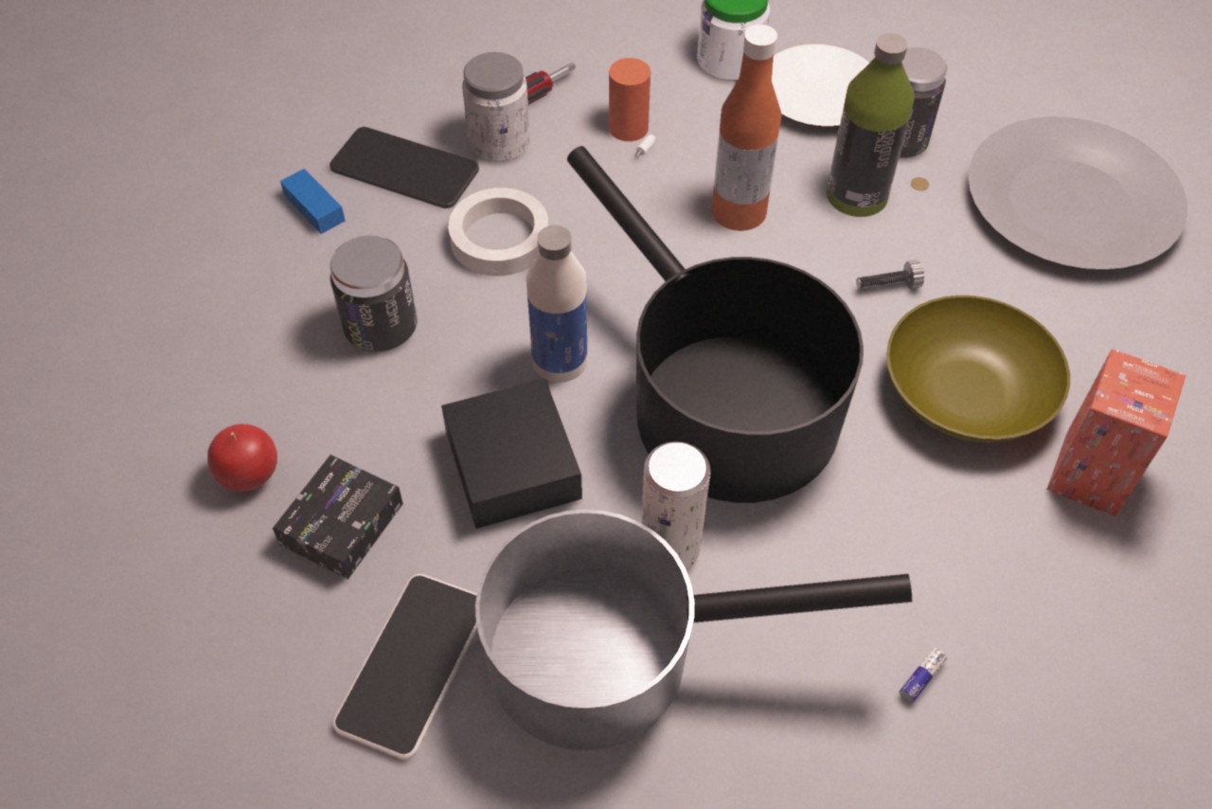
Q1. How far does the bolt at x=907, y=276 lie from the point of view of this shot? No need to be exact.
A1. About 1272 millimetres

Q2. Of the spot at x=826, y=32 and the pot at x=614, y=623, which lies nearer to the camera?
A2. The pot at x=614, y=623

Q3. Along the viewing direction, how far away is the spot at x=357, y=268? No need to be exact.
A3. About 1170 millimetres

